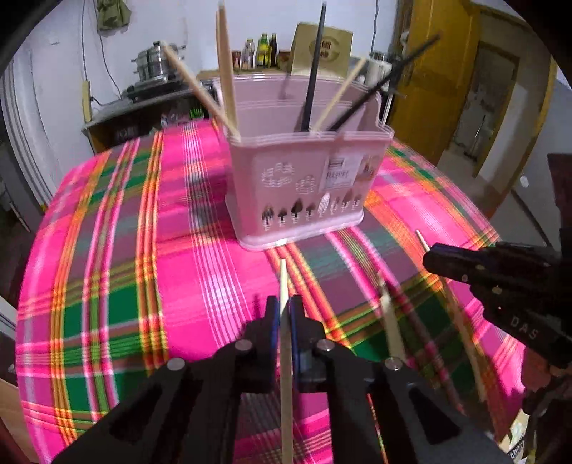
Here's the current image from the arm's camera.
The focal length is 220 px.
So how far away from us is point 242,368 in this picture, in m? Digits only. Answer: 0.071
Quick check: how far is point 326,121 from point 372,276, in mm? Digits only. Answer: 153
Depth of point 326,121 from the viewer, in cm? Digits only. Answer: 17.8
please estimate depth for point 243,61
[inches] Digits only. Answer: 39.5
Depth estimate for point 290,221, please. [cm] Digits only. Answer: 20.5
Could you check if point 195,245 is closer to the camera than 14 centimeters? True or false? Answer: False
